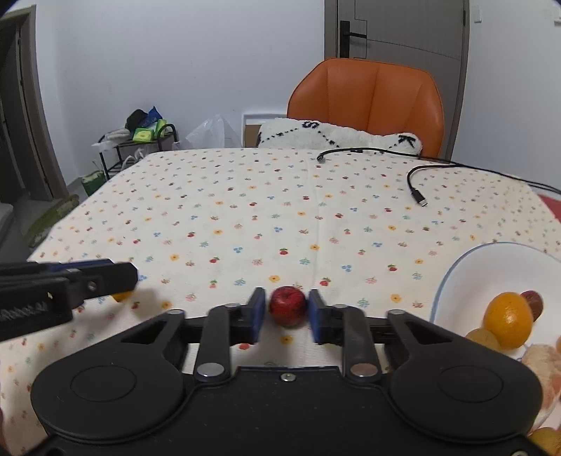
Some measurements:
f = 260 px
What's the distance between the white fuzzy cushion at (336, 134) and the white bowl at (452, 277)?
approximately 63.1 centimeters
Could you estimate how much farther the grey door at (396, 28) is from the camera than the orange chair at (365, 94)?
approximately 35.9 centimeters
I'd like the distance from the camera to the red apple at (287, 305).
approximately 15.0 centimeters
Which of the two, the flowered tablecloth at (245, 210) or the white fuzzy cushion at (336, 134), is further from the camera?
the white fuzzy cushion
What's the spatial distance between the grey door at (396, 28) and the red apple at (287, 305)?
approximately 163.9 centimeters
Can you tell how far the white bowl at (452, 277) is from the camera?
approximately 13.6 centimeters
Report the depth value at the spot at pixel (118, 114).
approximately 157.9 centimeters
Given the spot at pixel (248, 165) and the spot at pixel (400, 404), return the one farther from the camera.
the spot at pixel (248, 165)
